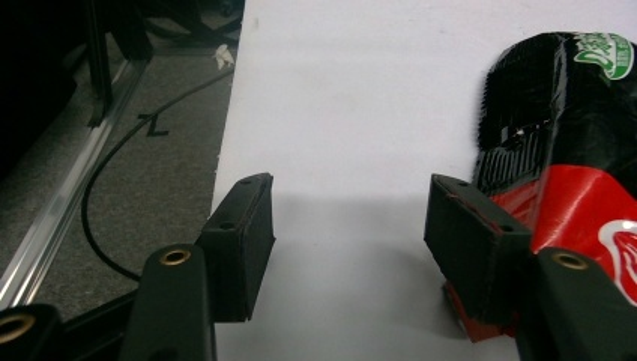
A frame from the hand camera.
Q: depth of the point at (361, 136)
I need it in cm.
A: 14.7
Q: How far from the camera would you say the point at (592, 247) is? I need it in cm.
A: 8.1
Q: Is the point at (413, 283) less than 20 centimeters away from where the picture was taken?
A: yes
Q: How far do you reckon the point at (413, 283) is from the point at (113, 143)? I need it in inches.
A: 46.5
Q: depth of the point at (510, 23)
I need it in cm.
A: 19.4
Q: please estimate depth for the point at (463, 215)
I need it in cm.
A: 7.4
